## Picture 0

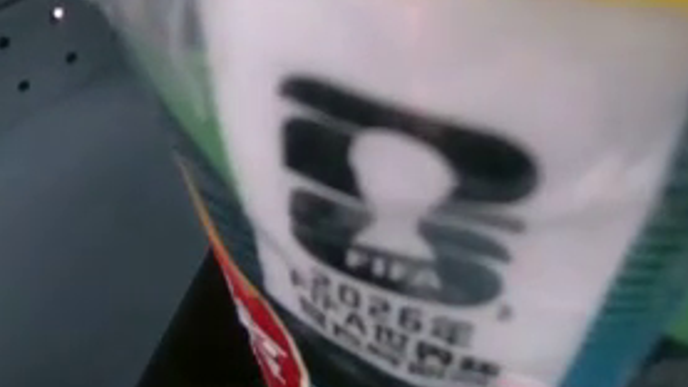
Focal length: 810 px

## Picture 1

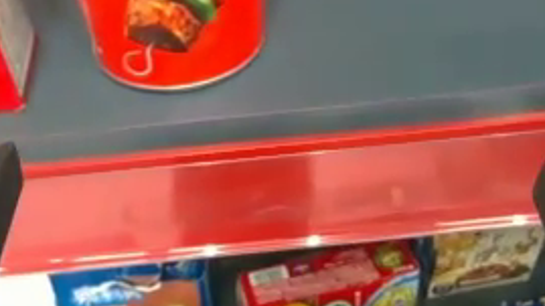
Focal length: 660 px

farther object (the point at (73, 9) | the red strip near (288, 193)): the point at (73, 9)
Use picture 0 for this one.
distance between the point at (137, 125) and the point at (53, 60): 4.6cm
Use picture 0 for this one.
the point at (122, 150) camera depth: 35.8cm
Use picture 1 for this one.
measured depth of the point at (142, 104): 23.0cm
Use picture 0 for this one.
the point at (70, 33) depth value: 36.5cm
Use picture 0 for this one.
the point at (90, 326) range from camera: 29.9cm
